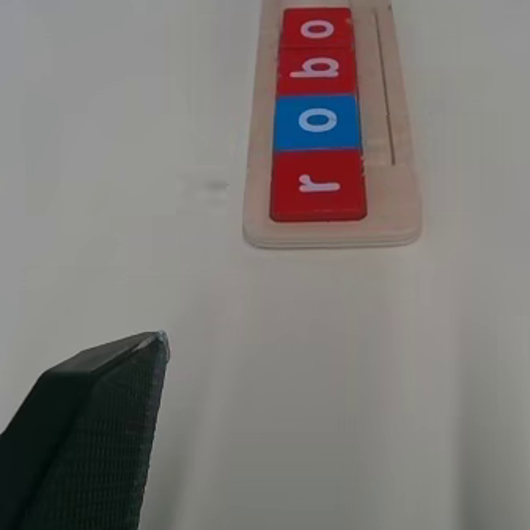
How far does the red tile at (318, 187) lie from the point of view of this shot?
roughly 22.0 centimeters
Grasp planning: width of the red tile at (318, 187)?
roughly 3.2 centimeters
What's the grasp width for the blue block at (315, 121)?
roughly 3.2 centimeters
